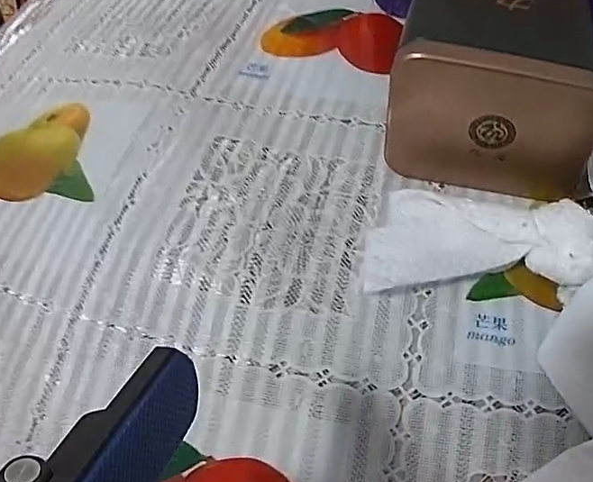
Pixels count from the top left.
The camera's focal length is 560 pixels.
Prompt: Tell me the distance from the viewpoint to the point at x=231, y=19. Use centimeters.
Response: Maybe 30.3 cm.

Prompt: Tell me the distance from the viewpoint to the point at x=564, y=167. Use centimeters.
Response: It's about 19.7 cm away.

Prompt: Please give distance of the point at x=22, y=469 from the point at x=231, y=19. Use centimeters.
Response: About 27.9 cm.

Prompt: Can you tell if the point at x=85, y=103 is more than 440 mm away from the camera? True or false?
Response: false

